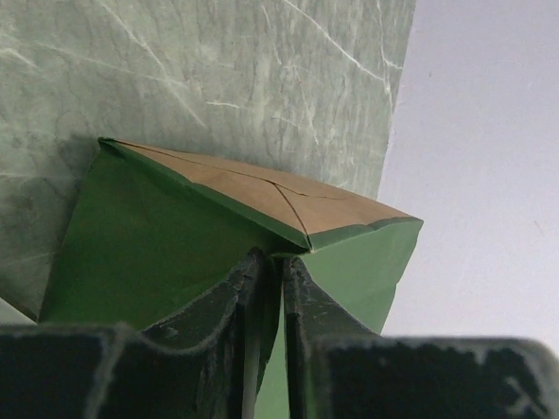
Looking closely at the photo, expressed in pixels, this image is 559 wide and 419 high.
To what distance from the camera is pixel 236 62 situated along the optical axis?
0.246 meters

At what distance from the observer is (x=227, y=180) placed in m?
0.169

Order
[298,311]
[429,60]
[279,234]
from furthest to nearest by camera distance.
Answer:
[429,60]
[279,234]
[298,311]

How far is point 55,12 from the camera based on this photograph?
152 millimetres

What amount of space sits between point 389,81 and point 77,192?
397 mm

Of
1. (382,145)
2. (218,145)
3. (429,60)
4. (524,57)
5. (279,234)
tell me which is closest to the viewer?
(279,234)

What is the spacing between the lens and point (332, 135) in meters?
0.396

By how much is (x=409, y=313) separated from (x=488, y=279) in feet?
0.470

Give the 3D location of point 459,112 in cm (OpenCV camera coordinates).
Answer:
(22.4, -12.1, 49.9)

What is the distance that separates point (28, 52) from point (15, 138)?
0.105 feet

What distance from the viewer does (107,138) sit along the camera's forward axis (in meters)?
0.177

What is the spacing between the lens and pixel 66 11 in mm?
155

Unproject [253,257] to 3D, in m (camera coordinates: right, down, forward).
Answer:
(-0.008, 0.015, 0.127)

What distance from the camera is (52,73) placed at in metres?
0.158

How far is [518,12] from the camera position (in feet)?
1.406

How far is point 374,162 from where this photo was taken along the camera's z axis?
1.739 feet

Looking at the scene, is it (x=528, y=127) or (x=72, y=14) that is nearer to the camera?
(x=72, y=14)

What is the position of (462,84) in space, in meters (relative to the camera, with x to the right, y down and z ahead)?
(0.223, -0.151, 0.486)

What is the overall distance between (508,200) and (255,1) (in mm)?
422

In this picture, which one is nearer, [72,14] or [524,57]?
[72,14]

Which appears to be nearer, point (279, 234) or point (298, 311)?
point (298, 311)

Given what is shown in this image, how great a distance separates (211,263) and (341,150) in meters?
0.303
